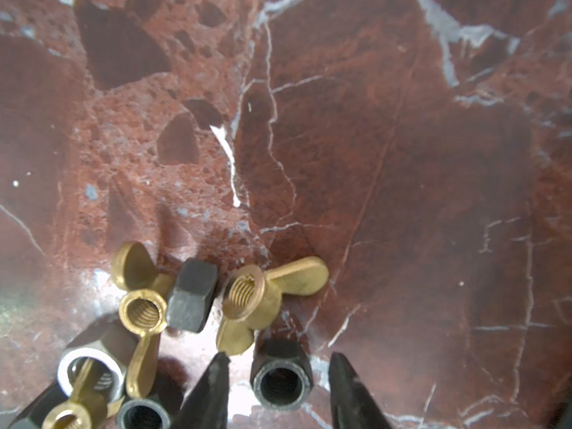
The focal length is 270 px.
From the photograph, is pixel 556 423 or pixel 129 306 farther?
pixel 556 423

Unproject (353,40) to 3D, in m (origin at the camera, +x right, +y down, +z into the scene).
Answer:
(0.021, -0.052, 0.085)

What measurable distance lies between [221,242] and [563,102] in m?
0.123

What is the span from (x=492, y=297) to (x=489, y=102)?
0.066 meters

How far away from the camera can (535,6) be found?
8.4 cm

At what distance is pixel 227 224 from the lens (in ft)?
0.318

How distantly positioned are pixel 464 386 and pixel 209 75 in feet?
0.482

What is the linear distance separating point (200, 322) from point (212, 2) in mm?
92

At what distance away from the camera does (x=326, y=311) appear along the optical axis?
0.105m

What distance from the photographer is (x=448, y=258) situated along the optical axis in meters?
0.101

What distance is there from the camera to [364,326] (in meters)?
0.106

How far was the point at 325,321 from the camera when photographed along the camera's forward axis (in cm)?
10.6

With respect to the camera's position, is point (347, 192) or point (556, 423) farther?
point (556, 423)

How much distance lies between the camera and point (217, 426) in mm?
80

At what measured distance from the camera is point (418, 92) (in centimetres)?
8.9

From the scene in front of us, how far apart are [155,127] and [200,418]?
81 mm

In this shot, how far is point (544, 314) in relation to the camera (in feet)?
0.348

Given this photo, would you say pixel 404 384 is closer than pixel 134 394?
No

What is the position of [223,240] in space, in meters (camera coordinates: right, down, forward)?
(-0.023, 0.009, 0.098)

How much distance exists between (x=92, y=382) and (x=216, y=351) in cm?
4.3

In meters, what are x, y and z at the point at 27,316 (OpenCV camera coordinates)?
(-0.102, 0.038, 0.104)
